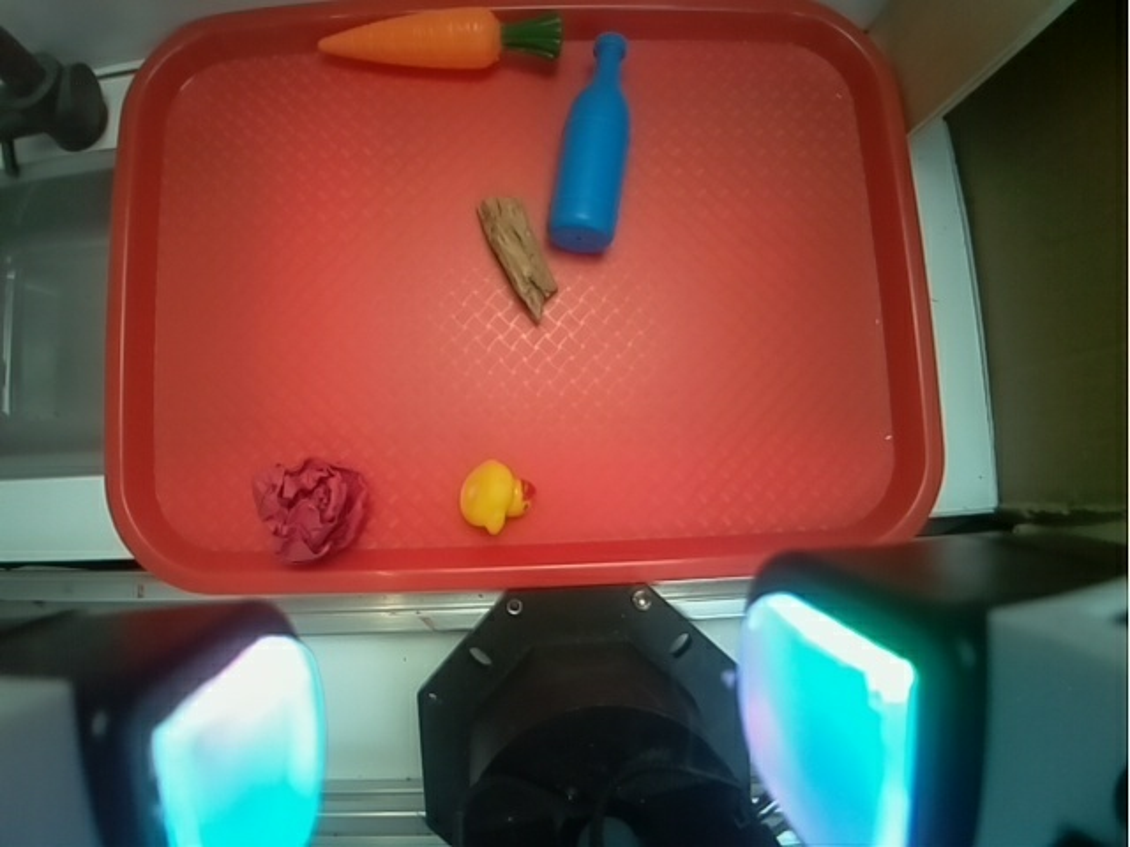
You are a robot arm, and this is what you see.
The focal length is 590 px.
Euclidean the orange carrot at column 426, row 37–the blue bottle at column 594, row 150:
9.8 cm.
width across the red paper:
4.5 cm.
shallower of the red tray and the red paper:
The red paper.
